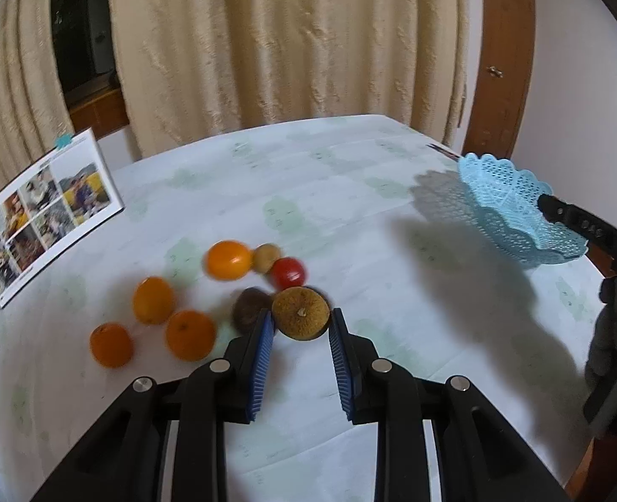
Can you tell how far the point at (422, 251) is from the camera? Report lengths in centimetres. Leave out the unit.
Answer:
25.3
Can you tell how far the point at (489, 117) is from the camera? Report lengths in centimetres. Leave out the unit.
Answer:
128.0
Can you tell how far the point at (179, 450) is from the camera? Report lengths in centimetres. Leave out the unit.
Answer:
4.1
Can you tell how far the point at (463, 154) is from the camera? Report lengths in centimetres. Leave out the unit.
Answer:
138.3
